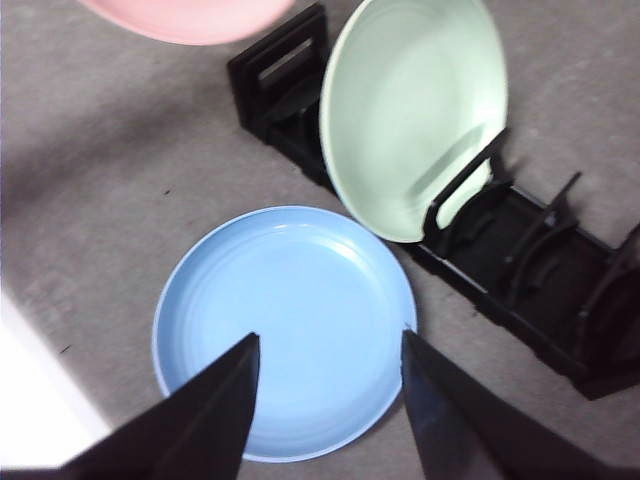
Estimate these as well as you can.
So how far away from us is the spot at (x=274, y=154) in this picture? 452 mm.
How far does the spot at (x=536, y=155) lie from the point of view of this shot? 450 mm.
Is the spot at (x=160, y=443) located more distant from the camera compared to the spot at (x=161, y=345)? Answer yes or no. No.
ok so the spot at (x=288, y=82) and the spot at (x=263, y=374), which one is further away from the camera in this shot The spot at (x=288, y=82).
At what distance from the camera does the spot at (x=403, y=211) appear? 383 mm.
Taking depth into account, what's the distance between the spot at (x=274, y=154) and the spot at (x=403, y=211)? 149 mm.
